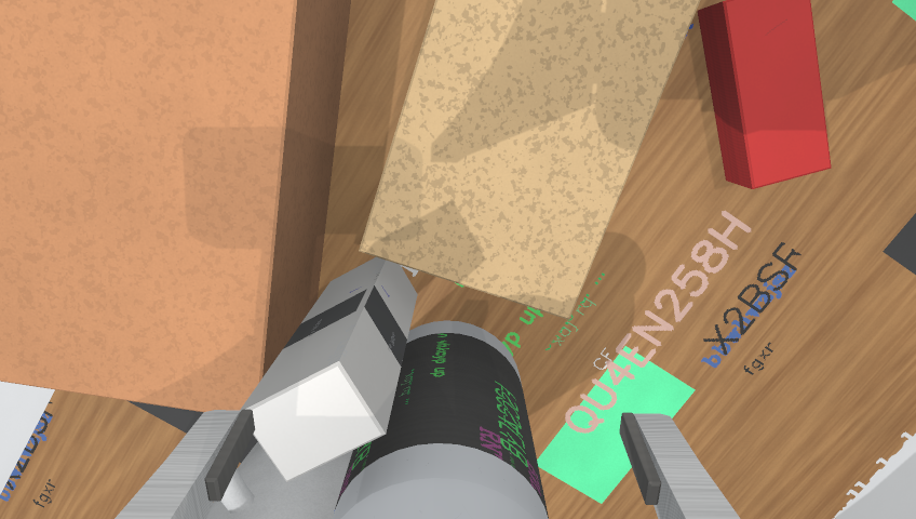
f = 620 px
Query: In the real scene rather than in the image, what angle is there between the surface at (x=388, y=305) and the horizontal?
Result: 90°.
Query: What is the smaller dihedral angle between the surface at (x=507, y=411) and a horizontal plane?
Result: 90°.
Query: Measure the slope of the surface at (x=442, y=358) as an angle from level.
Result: 90°.
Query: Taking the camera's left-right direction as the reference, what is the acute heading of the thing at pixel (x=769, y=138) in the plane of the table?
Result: 74°.
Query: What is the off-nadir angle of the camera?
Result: 15°.
